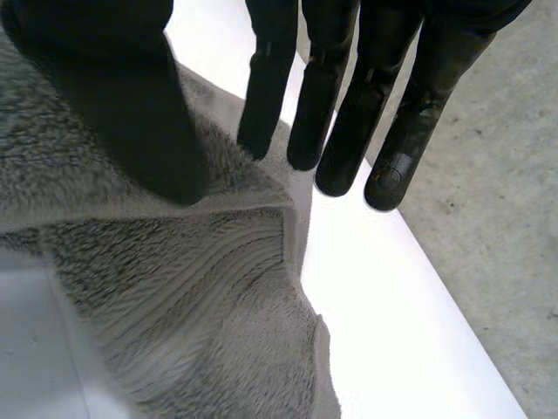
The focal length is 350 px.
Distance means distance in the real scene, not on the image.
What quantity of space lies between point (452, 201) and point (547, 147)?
5.56 inches

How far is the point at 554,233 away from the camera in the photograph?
1.550 feet

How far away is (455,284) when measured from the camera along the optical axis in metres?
0.546

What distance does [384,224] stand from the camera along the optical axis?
51.1cm

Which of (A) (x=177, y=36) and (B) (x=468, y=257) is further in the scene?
(B) (x=468, y=257)

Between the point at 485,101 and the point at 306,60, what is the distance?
0.328m

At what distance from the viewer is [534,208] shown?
0.484m

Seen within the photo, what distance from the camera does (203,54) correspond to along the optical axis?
0.404 metres

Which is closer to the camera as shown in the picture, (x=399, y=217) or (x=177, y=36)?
(x=177, y=36)

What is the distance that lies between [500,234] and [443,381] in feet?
0.779

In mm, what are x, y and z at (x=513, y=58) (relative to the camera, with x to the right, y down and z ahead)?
(343, -215, 491)

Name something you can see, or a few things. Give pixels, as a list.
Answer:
- towel (200,288)

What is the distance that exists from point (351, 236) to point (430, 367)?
0.180 m

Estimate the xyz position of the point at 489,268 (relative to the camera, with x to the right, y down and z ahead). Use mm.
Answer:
(325, 94, 518)

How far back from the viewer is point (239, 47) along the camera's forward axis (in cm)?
48.1

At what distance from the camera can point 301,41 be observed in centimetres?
68.3

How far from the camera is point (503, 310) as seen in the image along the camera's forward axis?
0.510 metres
